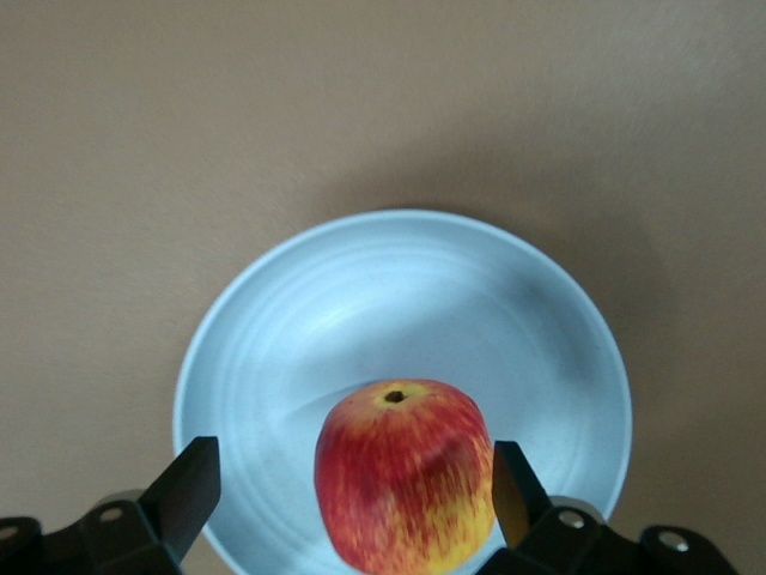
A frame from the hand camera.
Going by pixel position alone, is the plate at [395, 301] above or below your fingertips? above
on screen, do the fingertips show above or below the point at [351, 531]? above
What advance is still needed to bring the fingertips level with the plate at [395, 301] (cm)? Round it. roughly 5 cm
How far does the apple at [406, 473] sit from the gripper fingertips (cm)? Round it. roughly 2 cm
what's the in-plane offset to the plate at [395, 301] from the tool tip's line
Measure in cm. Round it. 1 cm right, 5 cm up
